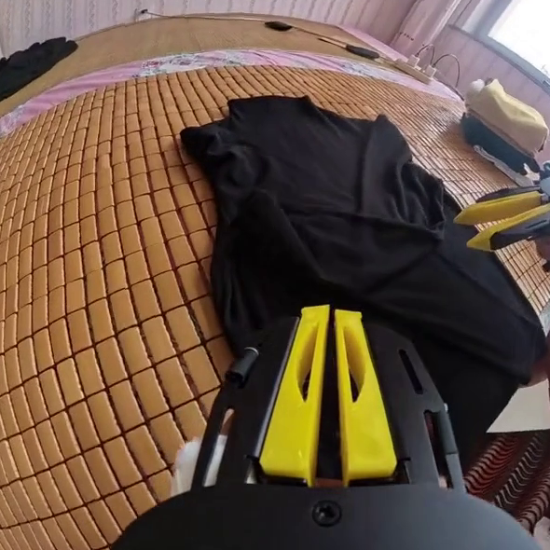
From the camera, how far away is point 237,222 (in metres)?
0.302

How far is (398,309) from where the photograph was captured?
0.285 m

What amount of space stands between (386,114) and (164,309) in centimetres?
70.4

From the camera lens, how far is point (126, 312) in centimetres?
24.9

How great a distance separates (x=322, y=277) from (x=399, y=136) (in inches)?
16.89

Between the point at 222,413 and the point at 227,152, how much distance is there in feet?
1.121

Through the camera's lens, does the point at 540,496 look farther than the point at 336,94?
No

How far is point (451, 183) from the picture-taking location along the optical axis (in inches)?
18.85

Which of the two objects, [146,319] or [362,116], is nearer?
[146,319]

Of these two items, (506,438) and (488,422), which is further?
(506,438)

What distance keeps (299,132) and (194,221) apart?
0.273 meters

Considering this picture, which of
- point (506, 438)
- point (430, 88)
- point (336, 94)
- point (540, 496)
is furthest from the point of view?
point (430, 88)

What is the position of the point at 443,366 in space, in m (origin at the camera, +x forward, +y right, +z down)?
(0.257, 0.199, 0.109)

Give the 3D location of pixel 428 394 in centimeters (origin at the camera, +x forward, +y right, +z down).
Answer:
(6.6, 4.7, 3.7)

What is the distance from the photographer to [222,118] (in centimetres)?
45.2

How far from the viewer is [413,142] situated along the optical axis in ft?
1.784

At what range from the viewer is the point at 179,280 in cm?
27.5

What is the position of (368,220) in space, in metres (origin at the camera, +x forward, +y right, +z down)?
(0.349, 0.128, -0.079)

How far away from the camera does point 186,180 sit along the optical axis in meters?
0.353

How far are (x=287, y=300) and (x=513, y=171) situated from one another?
0.924 metres

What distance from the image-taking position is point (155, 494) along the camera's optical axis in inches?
6.63

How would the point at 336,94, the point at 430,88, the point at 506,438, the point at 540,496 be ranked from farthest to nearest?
the point at 430,88 > the point at 336,94 > the point at 506,438 > the point at 540,496

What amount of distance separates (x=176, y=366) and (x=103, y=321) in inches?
3.72
